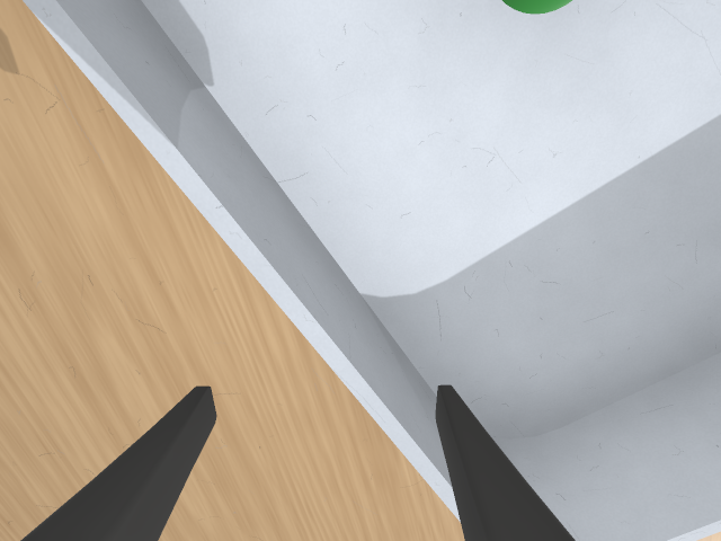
Question: Where is the surface at (283,189) relative to my fingertips, in my own frame? Reply in plain English.
Answer: Approximately 1.9 centimeters to the left, 4.3 centimeters up and 5.8 centimeters forward.

Question: Where is the surface at (370,70) relative to my fingertips, in my own frame? Reply in plain English.
Answer: Approximately 1.2 centimeters to the right, 8.1 centimeters up and 6.0 centimeters forward.

Question: Does the surface at (671,371) appear on the left or right relative to the tool tip? Reply in plain English.
Answer: Right for the surface at (671,371).

Question: Does the TCP fall short of the surface at (671,371) after 3 centimeters along its heading? (Y/N)
Answer: Y

